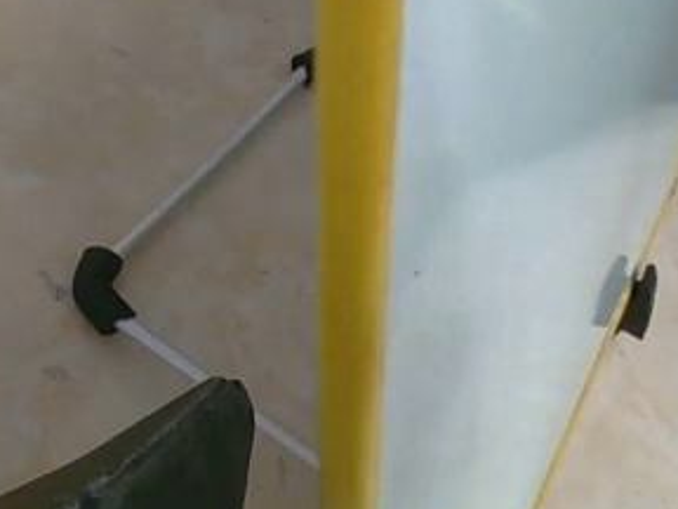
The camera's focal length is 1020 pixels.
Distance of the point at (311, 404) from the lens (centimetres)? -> 31.7 cm
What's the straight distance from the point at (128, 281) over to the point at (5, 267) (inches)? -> 1.3 in
